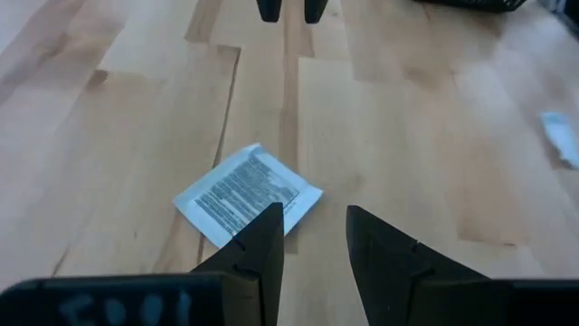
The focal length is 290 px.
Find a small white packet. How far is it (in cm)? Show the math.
Pixel: (250, 182)
Endpoints: (208, 238), (282, 164)
Size in the image = √((282 - 208)² + (238 - 164)²) = 105 px
True size ≈ 5.5 cm
Distance = focal length · true size / size in the image = 290 · 5.5 / 105 = 15.2 cm
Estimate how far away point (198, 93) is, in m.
0.19
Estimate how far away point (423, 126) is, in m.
0.20
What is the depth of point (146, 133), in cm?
16.3
